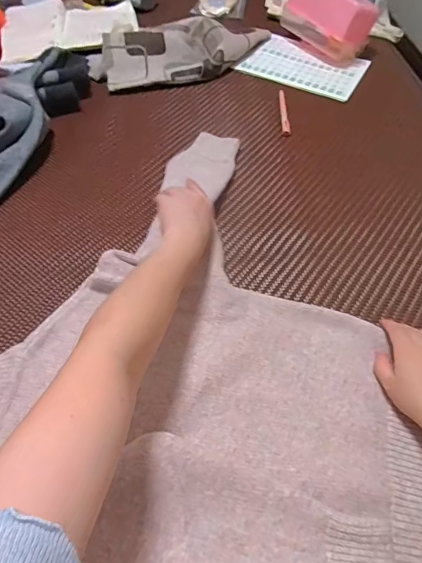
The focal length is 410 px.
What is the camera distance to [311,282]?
1.854 feet

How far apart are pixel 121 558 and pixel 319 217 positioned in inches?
20.04

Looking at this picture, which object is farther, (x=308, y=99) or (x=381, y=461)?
(x=308, y=99)

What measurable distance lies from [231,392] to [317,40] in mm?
868

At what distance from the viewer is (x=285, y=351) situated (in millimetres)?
483

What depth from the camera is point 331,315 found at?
0.512m

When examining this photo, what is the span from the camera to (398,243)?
0.604 m

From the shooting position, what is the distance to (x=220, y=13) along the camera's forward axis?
1064 millimetres

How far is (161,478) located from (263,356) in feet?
0.572

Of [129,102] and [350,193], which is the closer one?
[350,193]

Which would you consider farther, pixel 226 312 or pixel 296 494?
pixel 226 312

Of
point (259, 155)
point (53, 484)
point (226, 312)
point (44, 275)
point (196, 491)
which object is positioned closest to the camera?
point (53, 484)

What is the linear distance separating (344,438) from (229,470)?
0.128 m

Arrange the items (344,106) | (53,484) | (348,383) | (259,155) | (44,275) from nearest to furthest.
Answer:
1. (53,484)
2. (348,383)
3. (44,275)
4. (259,155)
5. (344,106)

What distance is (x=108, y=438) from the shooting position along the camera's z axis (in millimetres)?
275

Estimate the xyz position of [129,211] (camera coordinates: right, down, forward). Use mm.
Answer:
(-129, -111, 650)

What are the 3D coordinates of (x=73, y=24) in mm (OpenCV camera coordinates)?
(-348, -651, 1040)

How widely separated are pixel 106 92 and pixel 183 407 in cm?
68.1

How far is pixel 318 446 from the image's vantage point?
0.421 metres

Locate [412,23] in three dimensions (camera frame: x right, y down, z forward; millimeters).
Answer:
(971, -1246, 1976)

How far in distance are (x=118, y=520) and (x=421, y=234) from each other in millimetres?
548

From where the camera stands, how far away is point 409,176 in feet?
2.250

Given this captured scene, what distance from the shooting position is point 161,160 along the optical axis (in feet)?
2.343
